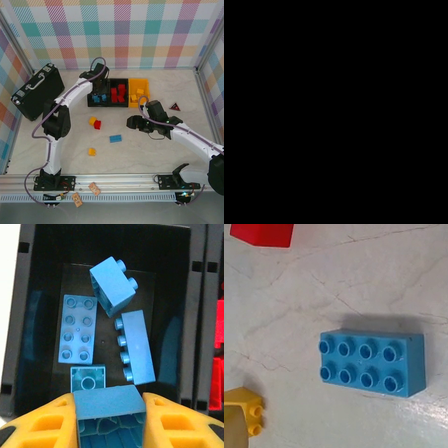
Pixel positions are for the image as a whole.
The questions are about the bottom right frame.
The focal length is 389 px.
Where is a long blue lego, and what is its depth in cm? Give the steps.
Position in the image: (373, 361)
Edges: (371, 392), (374, 332)
Size in the image = √((374 - 371)² + (392 - 332)²) = 60 px
True size ≈ 3.4 cm
Depth = focal length × true size / size in the image = 389 × 3.4 / 60 = 22.0 cm
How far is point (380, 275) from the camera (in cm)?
23.7
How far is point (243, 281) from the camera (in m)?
0.326
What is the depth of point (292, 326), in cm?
28.9
